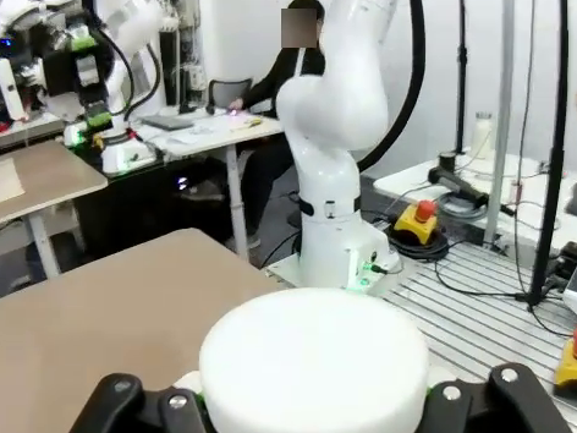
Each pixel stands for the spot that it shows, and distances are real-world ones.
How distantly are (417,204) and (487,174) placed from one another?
1.242 ft

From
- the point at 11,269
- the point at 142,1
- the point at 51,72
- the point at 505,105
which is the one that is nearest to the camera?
the point at 51,72

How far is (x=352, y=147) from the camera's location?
0.683 meters

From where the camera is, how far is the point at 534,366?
0.597m

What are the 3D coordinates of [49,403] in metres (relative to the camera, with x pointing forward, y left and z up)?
(0.437, 0.285, -0.217)

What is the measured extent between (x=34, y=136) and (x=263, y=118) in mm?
2224

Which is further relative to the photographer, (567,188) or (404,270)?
(567,188)

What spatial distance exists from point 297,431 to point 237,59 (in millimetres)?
4412

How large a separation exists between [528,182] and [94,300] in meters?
1.161

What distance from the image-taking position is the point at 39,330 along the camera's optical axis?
1.850 feet

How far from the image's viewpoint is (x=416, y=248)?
0.929 metres

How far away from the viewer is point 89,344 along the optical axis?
0.539 meters

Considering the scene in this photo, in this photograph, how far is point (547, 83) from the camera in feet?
6.530

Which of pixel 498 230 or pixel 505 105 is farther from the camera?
pixel 498 230

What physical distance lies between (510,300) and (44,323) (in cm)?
81.0

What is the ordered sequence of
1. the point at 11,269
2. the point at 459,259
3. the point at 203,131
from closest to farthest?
the point at 459,259 → the point at 203,131 → the point at 11,269

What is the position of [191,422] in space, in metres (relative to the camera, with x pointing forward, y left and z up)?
(0.094, 0.023, -0.048)

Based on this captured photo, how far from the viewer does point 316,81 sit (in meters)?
0.717

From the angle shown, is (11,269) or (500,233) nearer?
(500,233)

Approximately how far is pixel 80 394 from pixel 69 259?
4.742 feet

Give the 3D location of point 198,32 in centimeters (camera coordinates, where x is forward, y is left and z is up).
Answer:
(446.7, 99.7, 199.1)

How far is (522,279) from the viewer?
32.10 inches

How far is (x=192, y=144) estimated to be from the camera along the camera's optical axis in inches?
70.21
